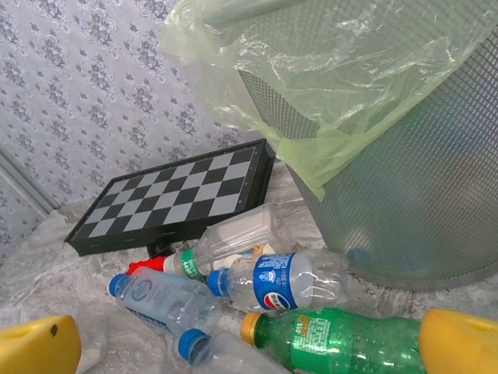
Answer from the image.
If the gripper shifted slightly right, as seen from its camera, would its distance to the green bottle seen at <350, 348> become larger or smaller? Smaller
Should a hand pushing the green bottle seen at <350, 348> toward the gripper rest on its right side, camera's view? Yes
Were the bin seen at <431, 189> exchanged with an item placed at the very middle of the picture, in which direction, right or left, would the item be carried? Right
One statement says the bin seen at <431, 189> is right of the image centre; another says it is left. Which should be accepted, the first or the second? The first
